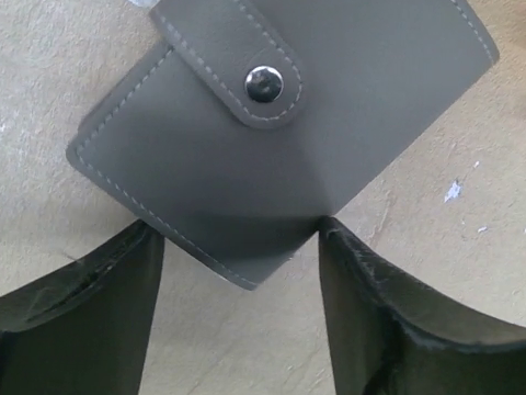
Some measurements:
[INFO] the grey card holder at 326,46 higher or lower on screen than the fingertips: higher
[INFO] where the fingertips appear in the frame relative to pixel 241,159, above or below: below
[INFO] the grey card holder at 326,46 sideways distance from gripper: 1 in to the right
